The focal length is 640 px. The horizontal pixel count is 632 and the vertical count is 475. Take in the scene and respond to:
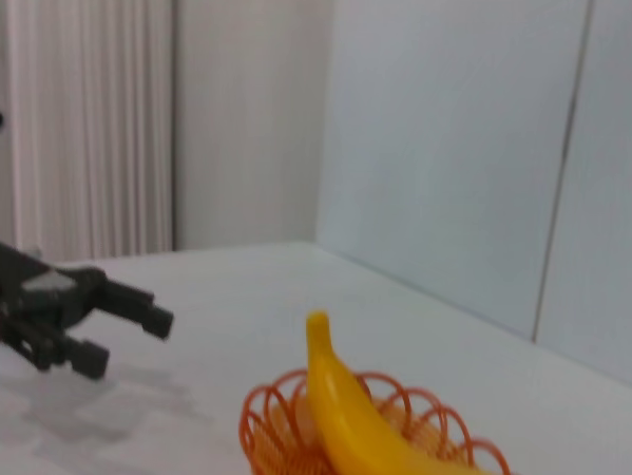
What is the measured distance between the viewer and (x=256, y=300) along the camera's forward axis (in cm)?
74.3

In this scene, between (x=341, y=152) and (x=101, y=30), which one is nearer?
(x=341, y=152)

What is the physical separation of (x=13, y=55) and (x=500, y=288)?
4.254ft

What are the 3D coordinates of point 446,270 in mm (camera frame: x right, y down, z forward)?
(165, 42, 802)

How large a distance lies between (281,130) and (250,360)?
78.2 cm

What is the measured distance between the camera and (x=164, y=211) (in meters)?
1.846

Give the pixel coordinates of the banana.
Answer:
(370, 430)

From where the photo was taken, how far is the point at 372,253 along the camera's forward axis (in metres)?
0.922

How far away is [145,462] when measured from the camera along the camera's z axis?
434mm

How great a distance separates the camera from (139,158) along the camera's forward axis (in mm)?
1759

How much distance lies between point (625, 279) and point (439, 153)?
280 millimetres

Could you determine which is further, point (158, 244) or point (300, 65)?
point (158, 244)

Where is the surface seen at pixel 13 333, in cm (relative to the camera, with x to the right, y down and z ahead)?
(-19.0, 6.0, 40.9)

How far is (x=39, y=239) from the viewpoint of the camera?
1648 millimetres

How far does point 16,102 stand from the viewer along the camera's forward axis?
60.69 inches

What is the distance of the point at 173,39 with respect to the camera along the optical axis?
174.7 cm

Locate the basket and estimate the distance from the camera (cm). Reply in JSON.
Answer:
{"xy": [275, 440], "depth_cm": 43.3}

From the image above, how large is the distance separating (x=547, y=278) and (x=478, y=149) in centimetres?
17.4

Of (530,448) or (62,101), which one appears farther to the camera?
(62,101)
